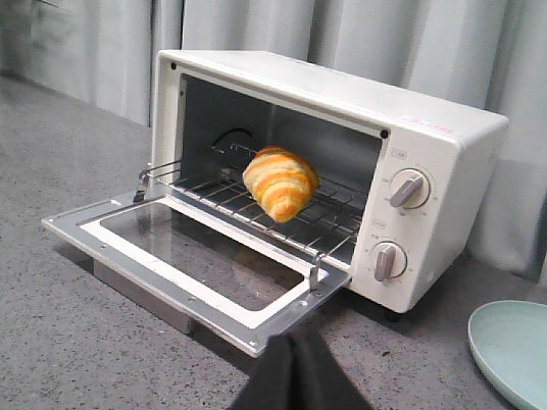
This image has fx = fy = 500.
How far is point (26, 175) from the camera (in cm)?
67.9
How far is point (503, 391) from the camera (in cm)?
43.1
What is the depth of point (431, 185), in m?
0.44
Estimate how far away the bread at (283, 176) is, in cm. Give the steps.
Real size ≈ 7.3 cm
Endpoints: (257, 203), (302, 158)
Apparent size = √((302 − 257)² + (203 − 158)²) = 64 px
Distance = focal length × real size ÷ apparent size = 500 × 7.3 ÷ 64 = 57.0 cm
